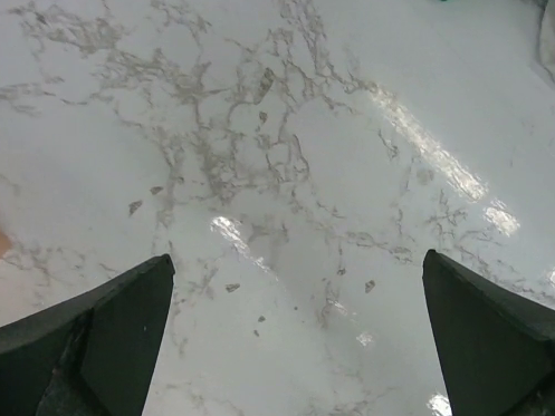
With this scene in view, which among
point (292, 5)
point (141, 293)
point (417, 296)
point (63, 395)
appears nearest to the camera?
point (63, 395)

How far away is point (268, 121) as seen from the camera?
1.021 feet

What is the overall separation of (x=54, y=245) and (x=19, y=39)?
14.2 cm

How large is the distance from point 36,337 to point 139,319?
4.1cm

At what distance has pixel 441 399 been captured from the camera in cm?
35.1

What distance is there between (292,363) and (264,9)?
262mm

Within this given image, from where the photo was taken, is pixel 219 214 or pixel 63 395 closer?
pixel 63 395

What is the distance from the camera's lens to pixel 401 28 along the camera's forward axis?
30.3 centimetres

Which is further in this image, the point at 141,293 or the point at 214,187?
the point at 214,187

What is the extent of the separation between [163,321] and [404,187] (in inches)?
9.06

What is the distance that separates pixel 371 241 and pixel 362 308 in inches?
2.10

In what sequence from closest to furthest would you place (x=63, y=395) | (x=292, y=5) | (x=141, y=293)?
(x=63, y=395) < (x=141, y=293) < (x=292, y=5)

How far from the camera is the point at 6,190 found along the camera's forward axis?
1.031 ft

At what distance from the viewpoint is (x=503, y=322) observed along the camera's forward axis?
0.286 feet

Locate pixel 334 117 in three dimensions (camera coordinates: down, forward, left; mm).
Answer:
(-65, 312, -41)

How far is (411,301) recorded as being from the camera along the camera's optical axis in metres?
0.336

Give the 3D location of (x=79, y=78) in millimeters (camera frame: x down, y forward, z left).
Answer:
(-88, 303, 134)

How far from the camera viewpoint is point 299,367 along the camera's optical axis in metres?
0.342

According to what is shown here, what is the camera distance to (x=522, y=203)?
326 millimetres

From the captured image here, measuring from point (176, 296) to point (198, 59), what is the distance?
0.562 ft

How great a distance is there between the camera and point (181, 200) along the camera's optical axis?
319 millimetres

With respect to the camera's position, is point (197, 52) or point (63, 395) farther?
point (197, 52)

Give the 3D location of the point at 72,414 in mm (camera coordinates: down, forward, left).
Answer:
(40, 86, 40)
